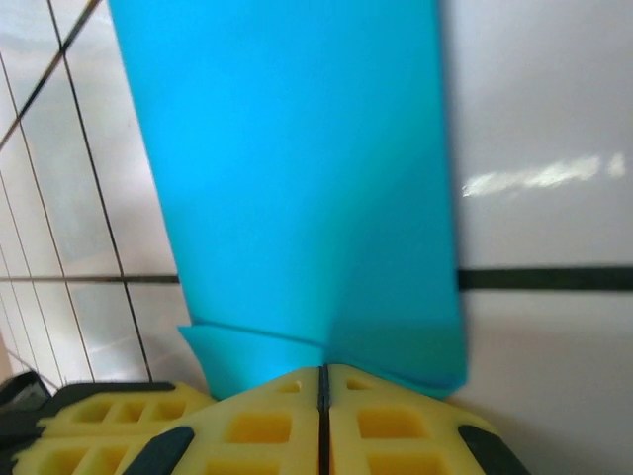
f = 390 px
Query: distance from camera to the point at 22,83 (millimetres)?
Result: About 211 millimetres.
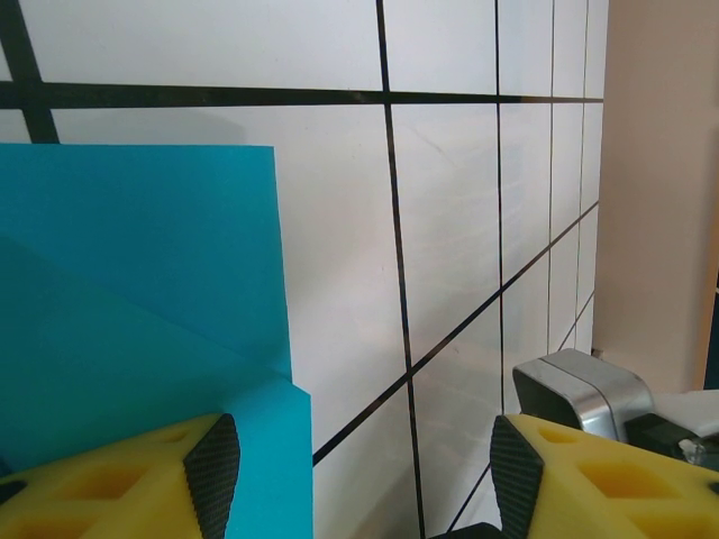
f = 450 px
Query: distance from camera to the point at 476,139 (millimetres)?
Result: About 201 millimetres.
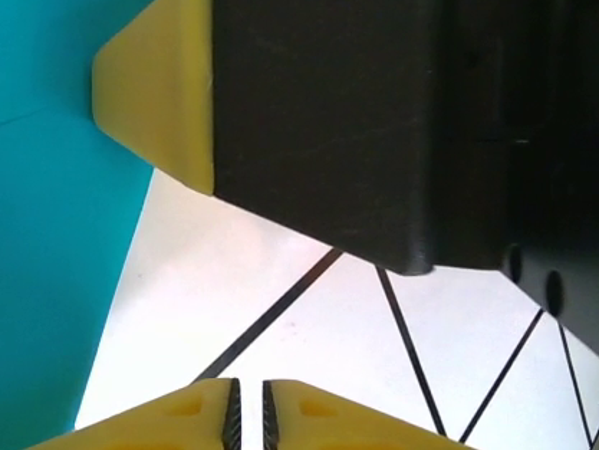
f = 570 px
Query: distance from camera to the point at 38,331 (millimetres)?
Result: About 106 millimetres.
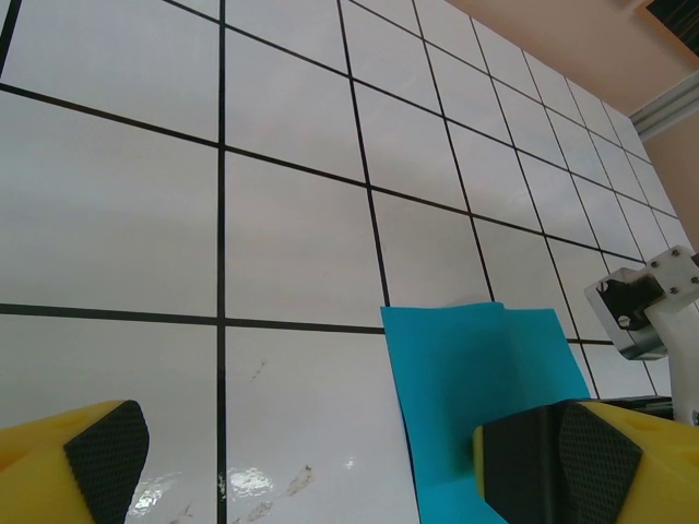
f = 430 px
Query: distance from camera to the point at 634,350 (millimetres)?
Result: About 202 millimetres.
